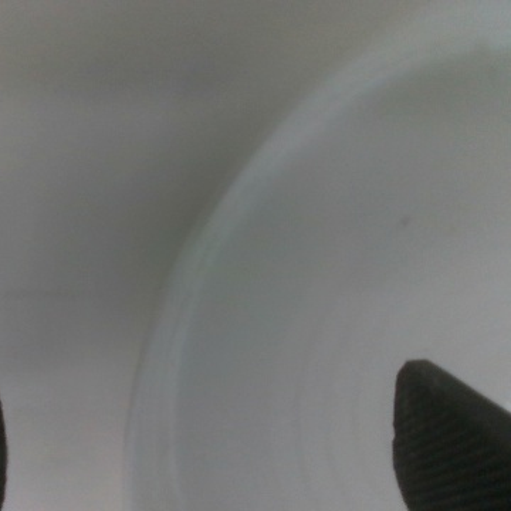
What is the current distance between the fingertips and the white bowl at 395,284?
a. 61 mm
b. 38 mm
a

